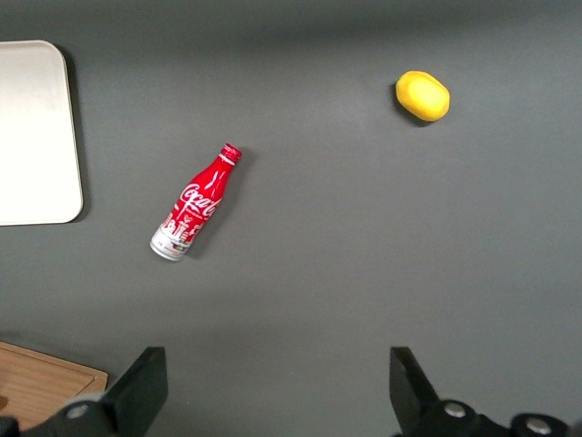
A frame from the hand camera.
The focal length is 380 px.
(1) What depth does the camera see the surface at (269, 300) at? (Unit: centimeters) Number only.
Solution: 60.6
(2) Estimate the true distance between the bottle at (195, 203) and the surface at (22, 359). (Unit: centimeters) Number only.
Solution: 38.9
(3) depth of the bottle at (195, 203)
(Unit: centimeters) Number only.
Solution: 54.3
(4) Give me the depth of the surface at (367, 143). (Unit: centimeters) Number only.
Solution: 57.3
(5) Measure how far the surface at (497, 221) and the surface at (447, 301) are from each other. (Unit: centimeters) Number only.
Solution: 14.8
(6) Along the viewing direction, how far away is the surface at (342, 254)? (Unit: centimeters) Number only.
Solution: 59.5
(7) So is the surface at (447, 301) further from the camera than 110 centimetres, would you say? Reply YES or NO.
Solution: NO
